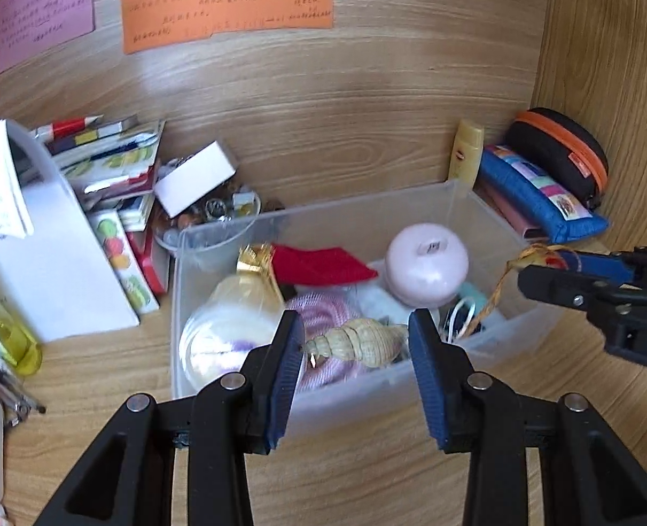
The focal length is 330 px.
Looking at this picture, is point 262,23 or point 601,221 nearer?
point 262,23

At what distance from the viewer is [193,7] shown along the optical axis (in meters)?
0.216

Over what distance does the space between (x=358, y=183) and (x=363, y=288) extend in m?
0.217

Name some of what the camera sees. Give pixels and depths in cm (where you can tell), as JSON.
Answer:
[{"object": "clear plastic bin", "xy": [505, 345]}, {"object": "white box", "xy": [195, 176], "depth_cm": 25.9}, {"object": "pink apple-shaped case", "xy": [427, 264], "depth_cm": 21.2}, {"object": "tan spiral seashell", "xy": [358, 345], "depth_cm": 12.1}, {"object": "red pouch", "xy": [320, 263], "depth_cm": 22.6}]

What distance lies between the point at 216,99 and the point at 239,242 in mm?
148

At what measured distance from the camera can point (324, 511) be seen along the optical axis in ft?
0.527

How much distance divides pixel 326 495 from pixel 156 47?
0.382 metres

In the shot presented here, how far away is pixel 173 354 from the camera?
6.54 inches

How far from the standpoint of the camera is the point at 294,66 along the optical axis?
28.6 centimetres

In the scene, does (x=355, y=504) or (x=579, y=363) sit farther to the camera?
(x=579, y=363)

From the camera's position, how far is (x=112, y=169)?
0.201 m

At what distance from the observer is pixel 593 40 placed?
23.2 centimetres

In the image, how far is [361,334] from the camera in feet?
0.400

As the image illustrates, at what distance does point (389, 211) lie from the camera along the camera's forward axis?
287 mm

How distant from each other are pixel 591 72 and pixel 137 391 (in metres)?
0.598

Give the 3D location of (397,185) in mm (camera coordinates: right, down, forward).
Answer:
(97, -102, 419)

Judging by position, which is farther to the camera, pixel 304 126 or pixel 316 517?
pixel 304 126

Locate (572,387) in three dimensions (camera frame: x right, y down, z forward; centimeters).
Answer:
(20.0, 10.9, 20.0)
